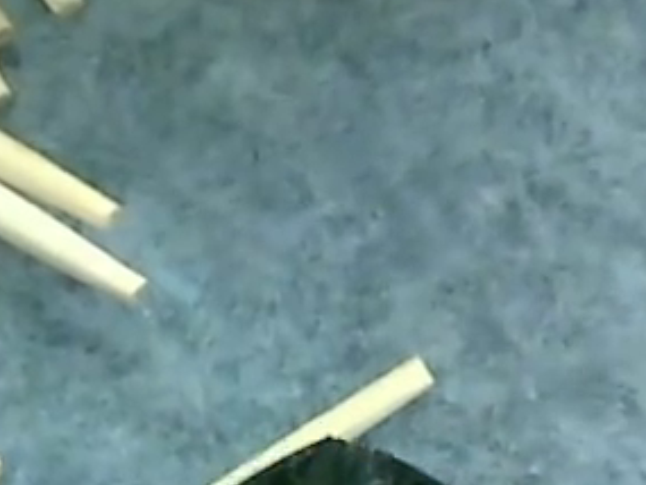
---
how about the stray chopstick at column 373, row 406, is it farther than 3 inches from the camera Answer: Yes
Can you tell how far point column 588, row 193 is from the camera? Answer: Roughly 5.7 inches
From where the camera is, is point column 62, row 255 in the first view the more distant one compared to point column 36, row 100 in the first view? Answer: No
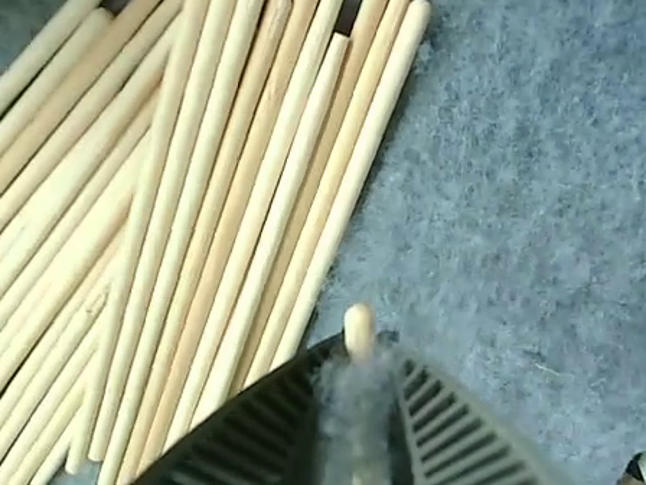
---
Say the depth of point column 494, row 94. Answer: Roughly 6.3 inches
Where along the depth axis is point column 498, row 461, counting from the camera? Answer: Roughly 3.7 inches
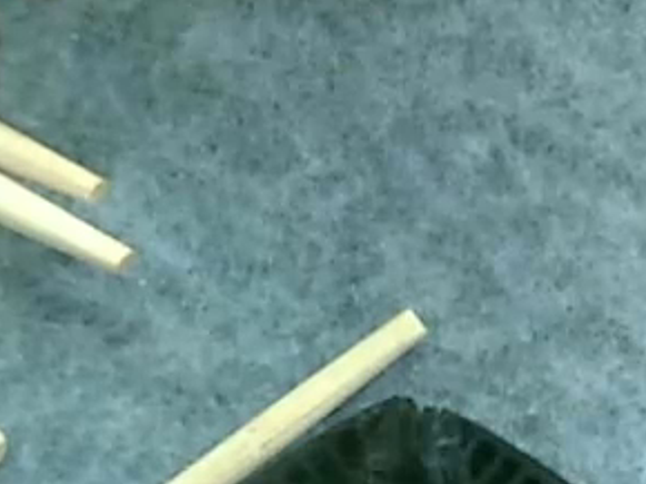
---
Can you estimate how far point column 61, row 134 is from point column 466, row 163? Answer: Roughly 2.3 inches
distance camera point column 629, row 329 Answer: Roughly 5.4 inches
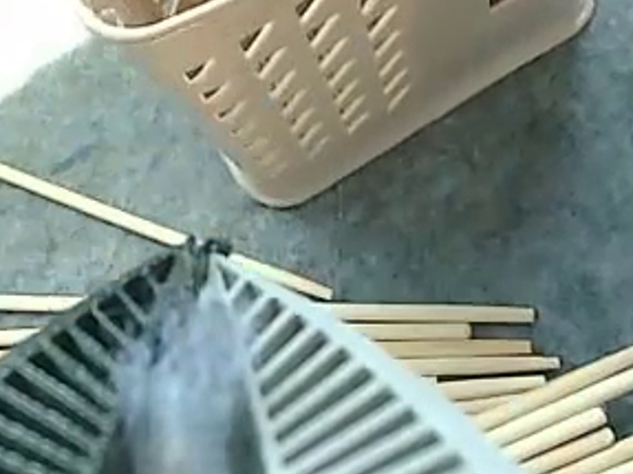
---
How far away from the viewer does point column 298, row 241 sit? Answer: Roughly 14.1 inches
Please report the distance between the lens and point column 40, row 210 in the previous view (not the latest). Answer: Roughly 5.2 inches
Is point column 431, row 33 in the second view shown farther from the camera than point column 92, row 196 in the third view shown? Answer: Yes
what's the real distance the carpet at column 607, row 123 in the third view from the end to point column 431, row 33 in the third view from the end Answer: Roughly 1.9 inches
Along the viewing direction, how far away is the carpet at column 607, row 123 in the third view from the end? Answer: Roughly 6.2 inches
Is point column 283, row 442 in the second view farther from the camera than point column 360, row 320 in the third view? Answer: No
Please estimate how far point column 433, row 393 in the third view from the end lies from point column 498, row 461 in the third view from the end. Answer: Roughly 0.9 inches
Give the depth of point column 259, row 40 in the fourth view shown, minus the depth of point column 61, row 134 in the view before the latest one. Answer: 3.4 inches
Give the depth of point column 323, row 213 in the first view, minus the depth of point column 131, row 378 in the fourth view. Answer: 1.5 inches
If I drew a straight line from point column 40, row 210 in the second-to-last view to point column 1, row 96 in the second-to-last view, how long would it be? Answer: Roughly 1.1 inches
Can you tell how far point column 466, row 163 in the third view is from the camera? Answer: Roughly 5.7 inches
